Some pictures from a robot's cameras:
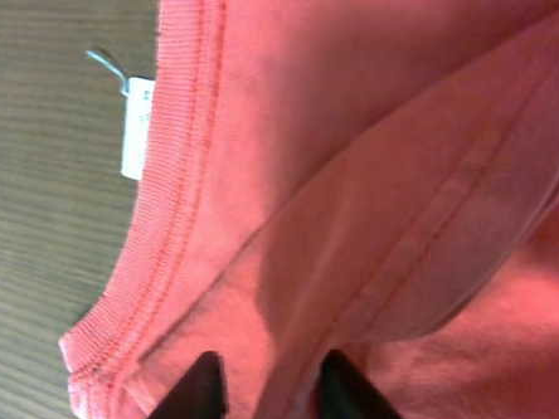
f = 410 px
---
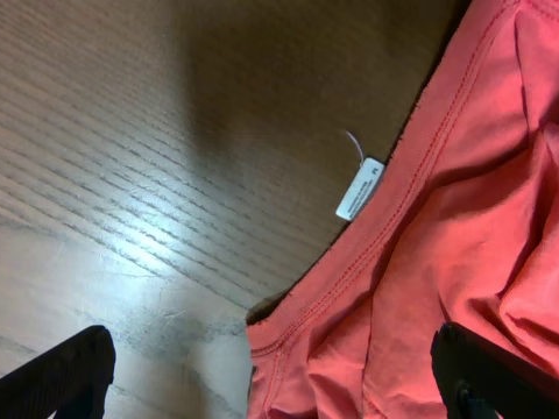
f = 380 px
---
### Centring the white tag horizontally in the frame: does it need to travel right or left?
Left

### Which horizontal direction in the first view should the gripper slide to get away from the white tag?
Right

